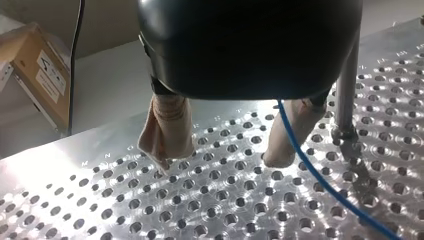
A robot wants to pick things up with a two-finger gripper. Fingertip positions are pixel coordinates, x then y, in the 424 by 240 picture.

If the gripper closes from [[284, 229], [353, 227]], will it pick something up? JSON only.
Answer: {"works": false, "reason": "misses"}

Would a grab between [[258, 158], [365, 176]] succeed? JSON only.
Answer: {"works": true}

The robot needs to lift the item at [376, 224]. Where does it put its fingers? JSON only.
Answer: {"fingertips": [[259, 182], [407, 178]]}

